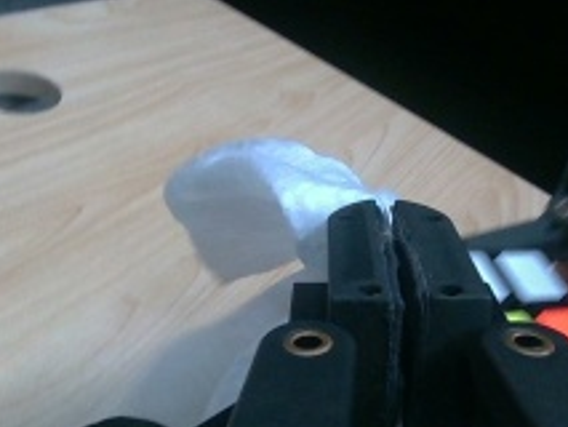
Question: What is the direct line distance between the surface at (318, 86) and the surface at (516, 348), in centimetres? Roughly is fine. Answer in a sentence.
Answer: distance from the surface at (318, 86) to the surface at (516, 348) is roughly 43 cm

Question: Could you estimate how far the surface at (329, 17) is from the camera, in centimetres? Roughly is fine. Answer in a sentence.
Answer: Relative to the camera, the surface at (329, 17) sits at a depth of 94 cm.

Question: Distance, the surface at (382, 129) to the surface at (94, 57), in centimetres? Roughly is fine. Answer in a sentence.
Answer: The direct distance between the surface at (382, 129) and the surface at (94, 57) works out to 22 cm.

